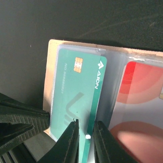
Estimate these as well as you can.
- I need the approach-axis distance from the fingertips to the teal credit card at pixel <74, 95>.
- 0.018 m.
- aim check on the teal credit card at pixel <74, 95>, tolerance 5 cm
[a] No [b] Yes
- [b] Yes
